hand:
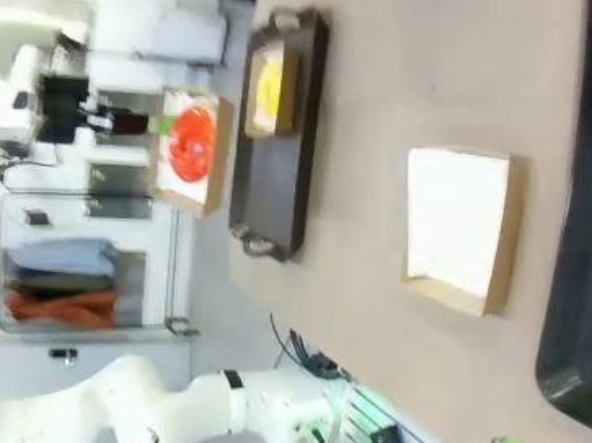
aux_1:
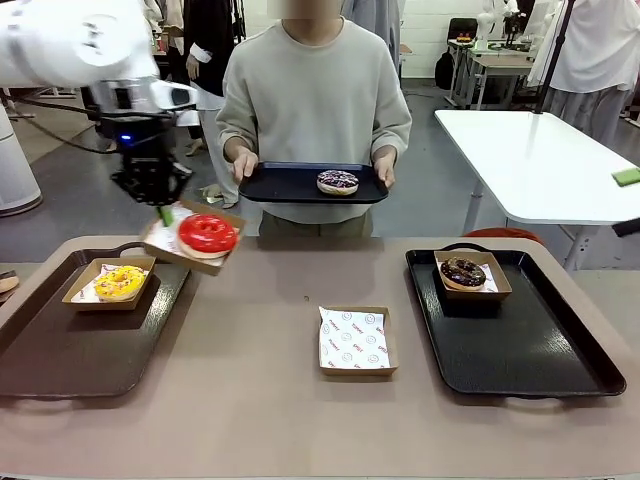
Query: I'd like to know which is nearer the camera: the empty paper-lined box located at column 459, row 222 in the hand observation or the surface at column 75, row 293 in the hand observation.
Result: the empty paper-lined box located at column 459, row 222 in the hand observation
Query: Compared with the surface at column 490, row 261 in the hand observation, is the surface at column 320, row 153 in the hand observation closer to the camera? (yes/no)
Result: no
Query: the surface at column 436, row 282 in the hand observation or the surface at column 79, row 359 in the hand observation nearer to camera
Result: the surface at column 436, row 282 in the hand observation
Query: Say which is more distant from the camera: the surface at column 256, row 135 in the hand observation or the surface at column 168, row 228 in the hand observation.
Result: the surface at column 168, row 228 in the hand observation
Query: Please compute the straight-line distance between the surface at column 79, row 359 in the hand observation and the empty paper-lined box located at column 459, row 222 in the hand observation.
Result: about 402.5 centimeters
